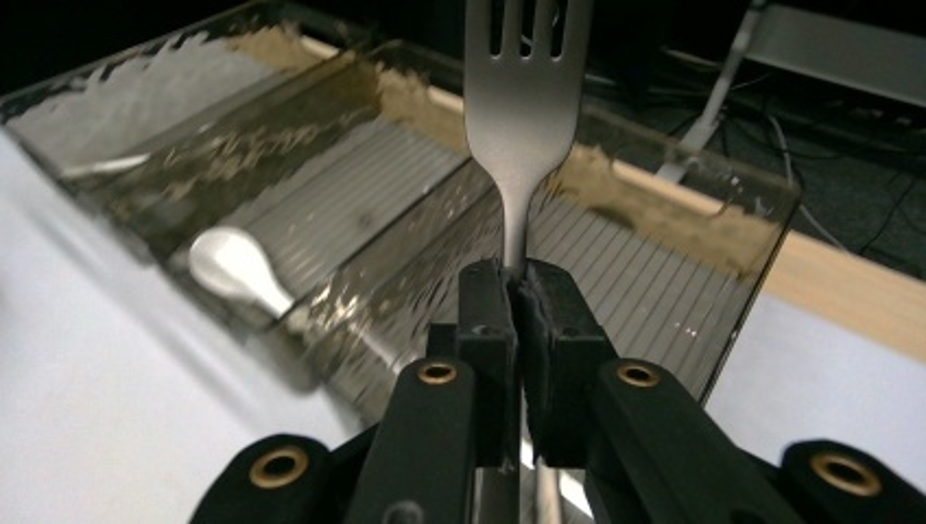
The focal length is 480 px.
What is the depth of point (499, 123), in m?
0.105
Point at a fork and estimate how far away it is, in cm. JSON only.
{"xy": [523, 90], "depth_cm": 10.1}
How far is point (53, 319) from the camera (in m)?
0.328
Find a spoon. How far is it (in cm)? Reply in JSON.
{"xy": [230, 265], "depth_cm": 33.6}
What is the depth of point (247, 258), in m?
0.340
